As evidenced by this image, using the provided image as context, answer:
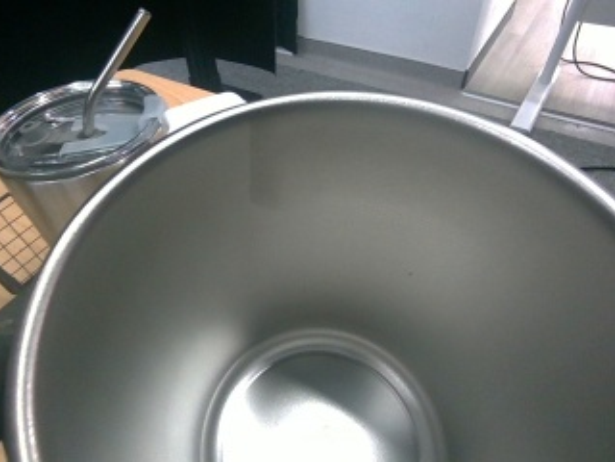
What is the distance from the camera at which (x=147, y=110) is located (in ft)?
0.659

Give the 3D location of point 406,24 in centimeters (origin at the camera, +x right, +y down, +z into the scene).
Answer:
(39.6, -83.1, 169.3)

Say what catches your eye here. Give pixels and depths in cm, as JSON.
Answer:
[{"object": "steel cup", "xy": [341, 289], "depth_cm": 11.5}]

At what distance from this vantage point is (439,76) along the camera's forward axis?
1.718 meters

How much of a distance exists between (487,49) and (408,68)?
379mm

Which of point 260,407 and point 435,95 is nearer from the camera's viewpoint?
point 260,407

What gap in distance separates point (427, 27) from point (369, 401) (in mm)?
1821

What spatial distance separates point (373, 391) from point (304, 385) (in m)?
0.019

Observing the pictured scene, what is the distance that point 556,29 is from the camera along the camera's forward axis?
2000 millimetres

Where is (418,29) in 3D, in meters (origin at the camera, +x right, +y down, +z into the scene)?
(0.440, -0.804, 1.687)

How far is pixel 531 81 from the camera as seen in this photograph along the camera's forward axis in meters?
1.698

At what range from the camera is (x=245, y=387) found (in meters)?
0.113

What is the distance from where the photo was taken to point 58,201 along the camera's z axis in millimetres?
186

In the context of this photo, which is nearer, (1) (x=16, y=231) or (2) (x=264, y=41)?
(1) (x=16, y=231)

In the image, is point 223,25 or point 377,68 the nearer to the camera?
point 223,25

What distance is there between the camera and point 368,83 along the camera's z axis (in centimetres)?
178.0

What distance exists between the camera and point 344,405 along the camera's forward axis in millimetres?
111

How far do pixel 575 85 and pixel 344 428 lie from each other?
1.966 m
